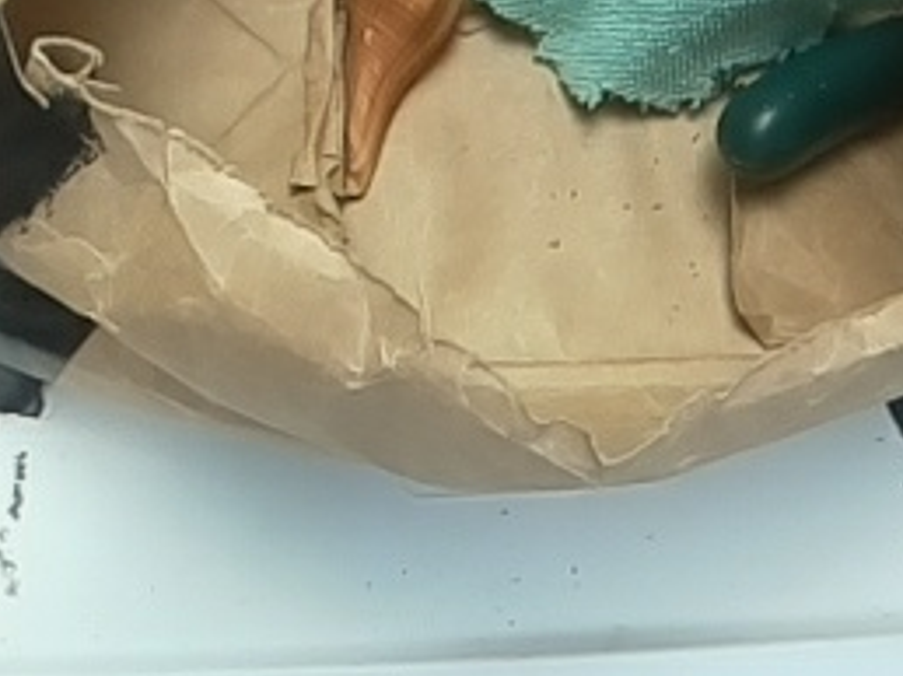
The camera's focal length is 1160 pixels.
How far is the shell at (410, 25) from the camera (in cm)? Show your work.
True span ≈ 2.7 cm
Endpoints: (348, 26), (457, 25)
Span in pixels = √((457 − 348)² + (26 − 25)²) = 109 px
Depth = focal length × true span ÷ span in pixels = 1160 × 2.7 ÷ 109 = 28.7 cm
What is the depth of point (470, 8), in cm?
29.9
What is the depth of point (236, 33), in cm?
29.9
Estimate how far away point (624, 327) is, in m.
0.294
